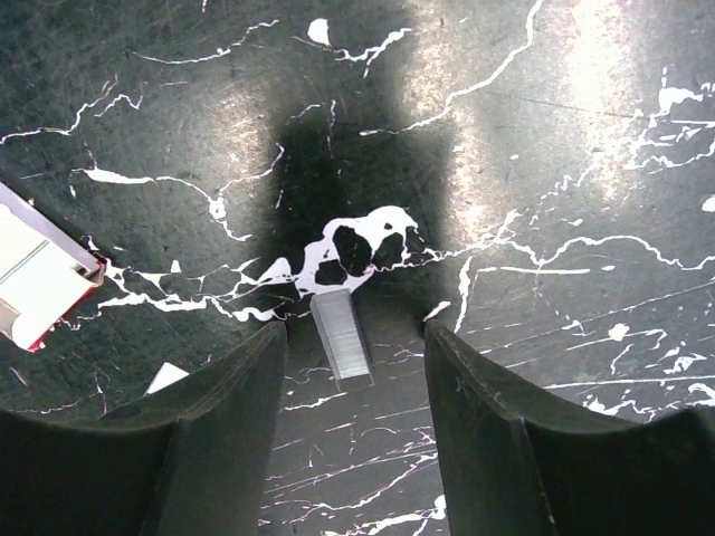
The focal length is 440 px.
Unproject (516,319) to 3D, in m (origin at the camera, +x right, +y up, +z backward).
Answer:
(0.054, -0.016, -0.150)

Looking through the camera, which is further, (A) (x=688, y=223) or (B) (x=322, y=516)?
(B) (x=322, y=516)

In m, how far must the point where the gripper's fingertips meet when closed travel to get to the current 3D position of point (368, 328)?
0.006

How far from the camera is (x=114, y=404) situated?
0.548ft

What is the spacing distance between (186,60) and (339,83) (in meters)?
0.041

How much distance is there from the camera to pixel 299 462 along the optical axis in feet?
0.589

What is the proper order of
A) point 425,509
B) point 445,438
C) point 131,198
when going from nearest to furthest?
point 445,438
point 131,198
point 425,509

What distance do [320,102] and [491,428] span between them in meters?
0.093

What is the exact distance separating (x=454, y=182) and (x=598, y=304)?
0.067m

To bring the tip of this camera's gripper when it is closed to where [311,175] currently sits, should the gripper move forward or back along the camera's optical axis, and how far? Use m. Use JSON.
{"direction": "back", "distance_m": 0.020}

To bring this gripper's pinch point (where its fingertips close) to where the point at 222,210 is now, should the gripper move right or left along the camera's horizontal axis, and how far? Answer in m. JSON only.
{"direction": "left", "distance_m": 0.040}

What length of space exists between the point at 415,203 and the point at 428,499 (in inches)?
5.22

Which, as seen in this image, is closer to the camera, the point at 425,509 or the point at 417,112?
the point at 417,112

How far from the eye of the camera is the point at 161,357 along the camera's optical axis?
0.157 m

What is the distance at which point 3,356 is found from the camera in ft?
0.517

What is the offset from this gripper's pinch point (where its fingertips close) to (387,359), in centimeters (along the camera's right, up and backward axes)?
(1.2, -1.1, -0.8)

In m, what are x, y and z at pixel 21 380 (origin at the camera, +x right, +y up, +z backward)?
(-0.126, -0.040, -0.162)

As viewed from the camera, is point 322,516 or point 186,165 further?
point 322,516

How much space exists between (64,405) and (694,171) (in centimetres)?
23.1

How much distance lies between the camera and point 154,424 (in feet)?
0.196

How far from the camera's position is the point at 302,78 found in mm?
118

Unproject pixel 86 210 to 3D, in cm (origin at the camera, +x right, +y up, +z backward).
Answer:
(-8.4, 1.9, -13.4)

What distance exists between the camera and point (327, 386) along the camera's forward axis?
0.163m

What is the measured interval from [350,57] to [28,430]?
0.355 ft

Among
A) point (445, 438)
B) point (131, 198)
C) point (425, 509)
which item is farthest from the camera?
point (425, 509)

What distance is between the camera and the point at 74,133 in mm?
124

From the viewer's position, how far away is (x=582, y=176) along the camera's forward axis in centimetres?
12.9
